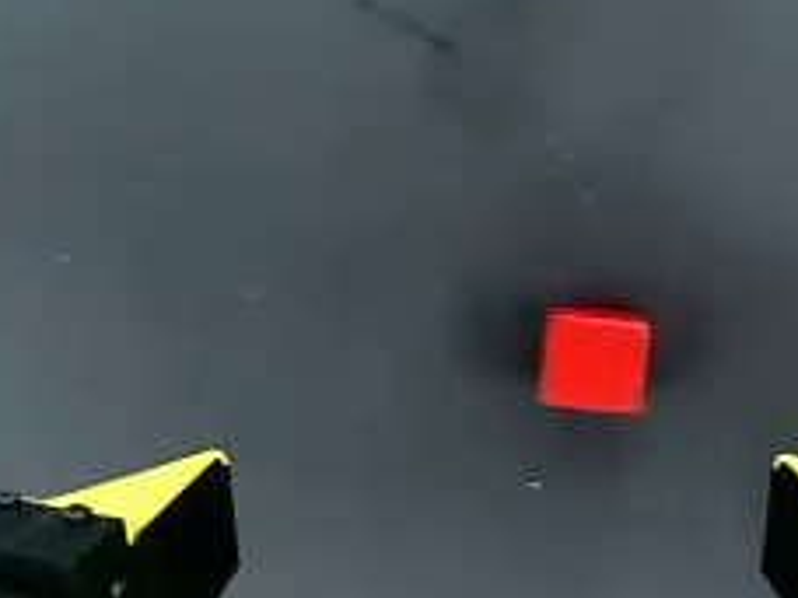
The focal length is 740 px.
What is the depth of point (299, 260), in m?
0.28
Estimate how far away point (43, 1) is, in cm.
31.7
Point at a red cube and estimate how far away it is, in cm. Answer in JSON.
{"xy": [596, 347], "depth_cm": 22.8}
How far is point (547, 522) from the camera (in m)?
0.25
